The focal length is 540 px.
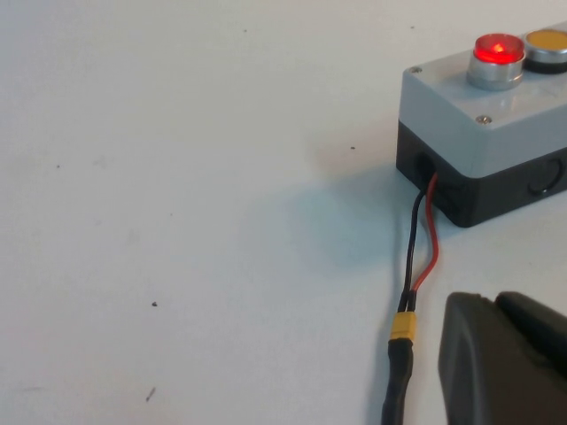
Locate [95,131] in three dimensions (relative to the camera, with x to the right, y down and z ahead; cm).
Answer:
(-14.2, -6.9, 41.9)

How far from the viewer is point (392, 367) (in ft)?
0.782

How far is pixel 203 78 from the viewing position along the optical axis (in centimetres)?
46.5

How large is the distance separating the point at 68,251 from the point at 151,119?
5.62 inches

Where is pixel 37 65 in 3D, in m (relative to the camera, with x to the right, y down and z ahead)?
(-0.229, -0.147, 0.518)

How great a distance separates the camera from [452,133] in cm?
27.9

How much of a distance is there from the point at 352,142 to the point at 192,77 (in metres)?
0.173

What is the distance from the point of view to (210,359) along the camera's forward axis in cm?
25.5

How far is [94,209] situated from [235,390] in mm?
167

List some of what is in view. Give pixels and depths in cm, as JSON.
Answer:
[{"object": "lit button", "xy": [499, 51], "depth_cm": 26.9}, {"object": "yellow connector", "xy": [405, 327], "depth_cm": 24.8}]

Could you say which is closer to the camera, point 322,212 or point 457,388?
point 457,388

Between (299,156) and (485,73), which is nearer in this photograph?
(485,73)

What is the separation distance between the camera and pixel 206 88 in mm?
451

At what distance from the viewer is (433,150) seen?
299 millimetres

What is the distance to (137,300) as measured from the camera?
0.287 meters

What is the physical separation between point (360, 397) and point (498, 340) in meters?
0.139

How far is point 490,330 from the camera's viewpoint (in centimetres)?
10.8

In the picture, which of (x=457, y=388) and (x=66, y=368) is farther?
(x=66, y=368)
